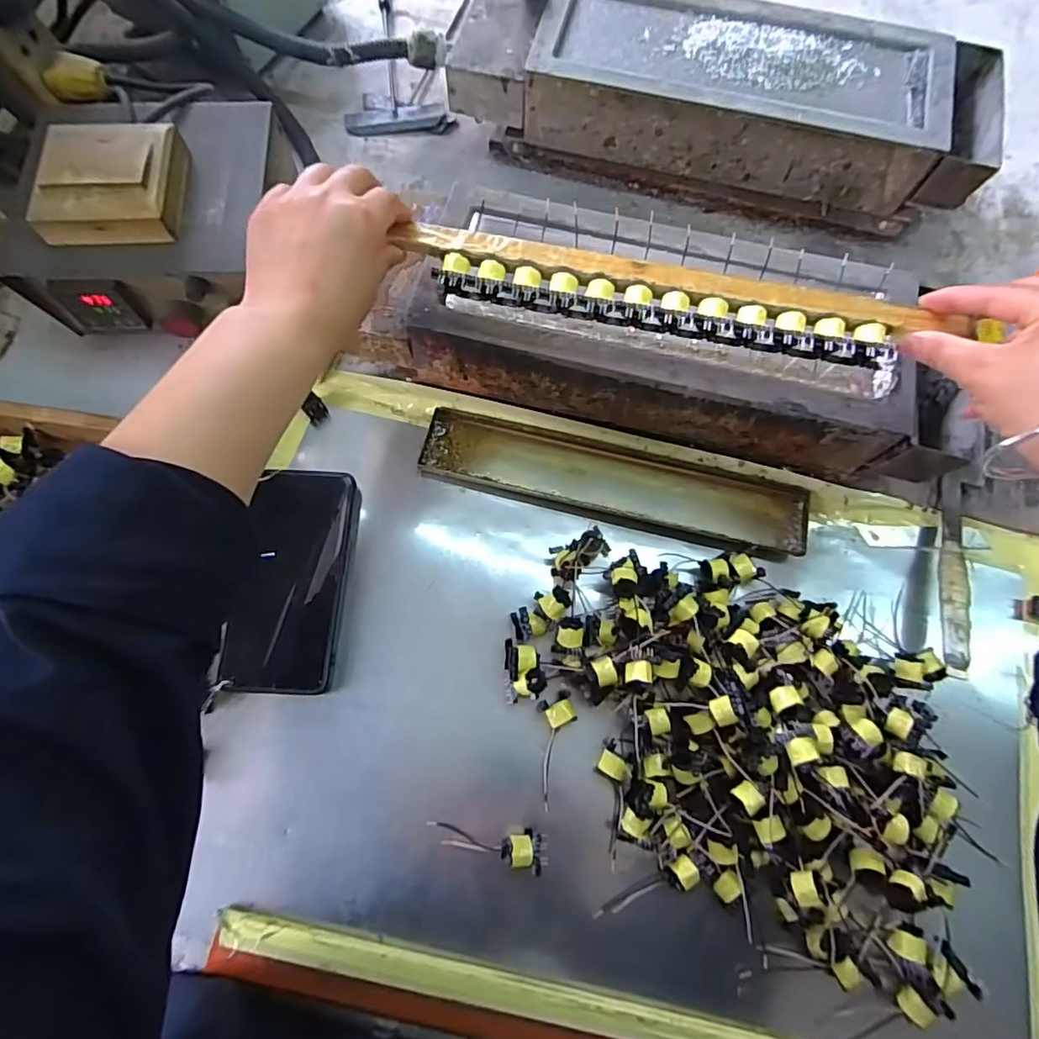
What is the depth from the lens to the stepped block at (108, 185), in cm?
39.3
